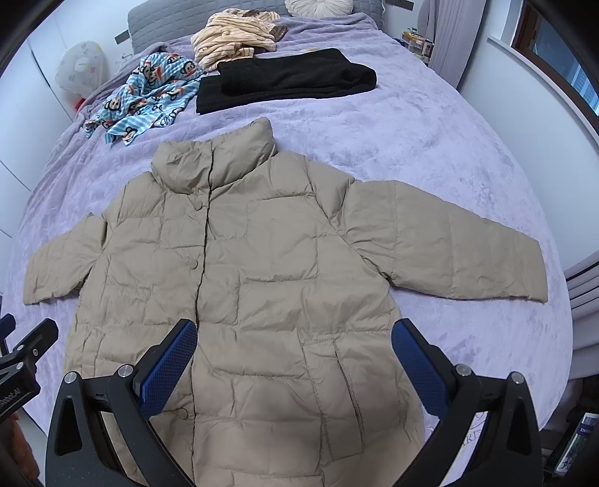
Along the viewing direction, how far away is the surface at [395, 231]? That's 0.298 m.
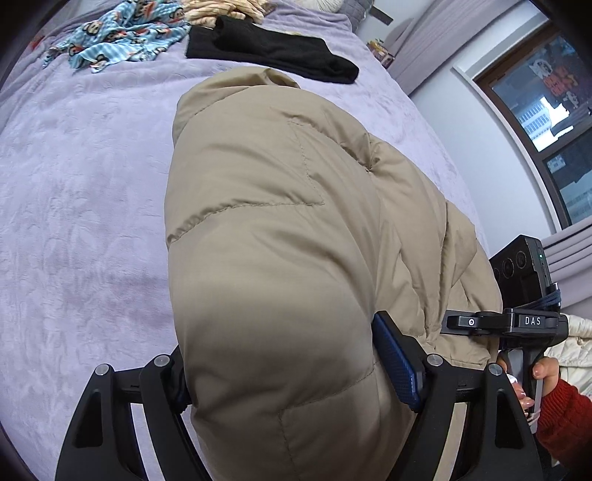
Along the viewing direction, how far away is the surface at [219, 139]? That's 0.103 m.
